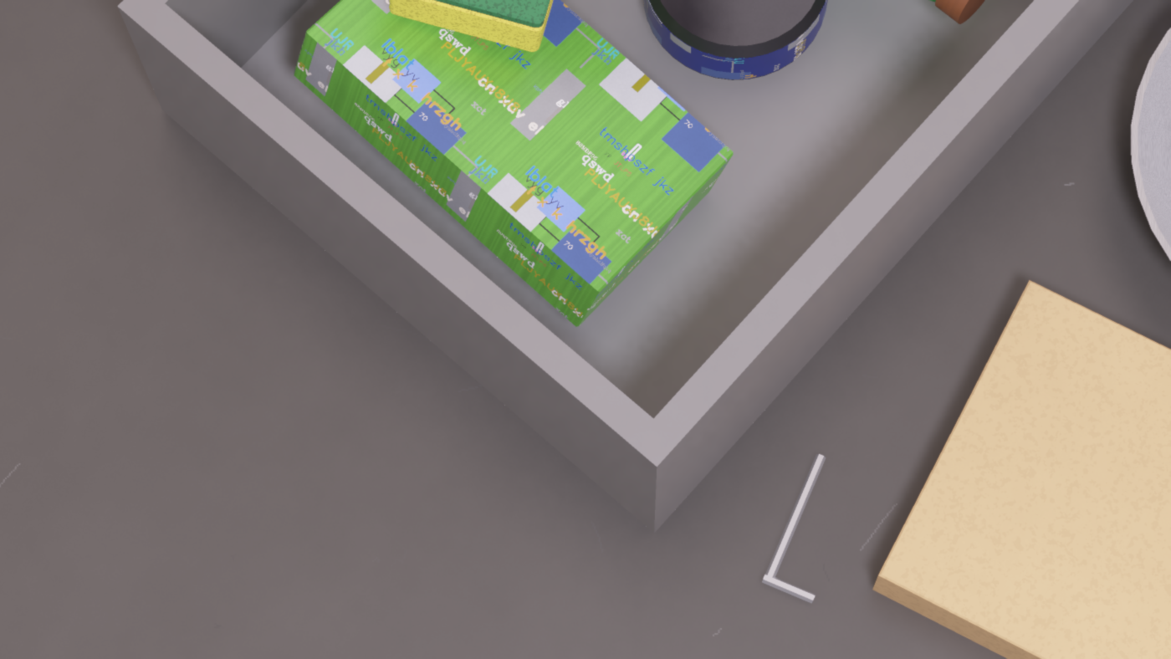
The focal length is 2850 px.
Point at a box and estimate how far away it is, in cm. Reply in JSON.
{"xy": [521, 140], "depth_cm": 123.1}
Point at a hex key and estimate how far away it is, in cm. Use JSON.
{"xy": [789, 535], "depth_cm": 124.4}
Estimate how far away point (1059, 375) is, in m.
1.234
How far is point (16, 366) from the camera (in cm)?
127.5
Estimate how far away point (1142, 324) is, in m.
1.273
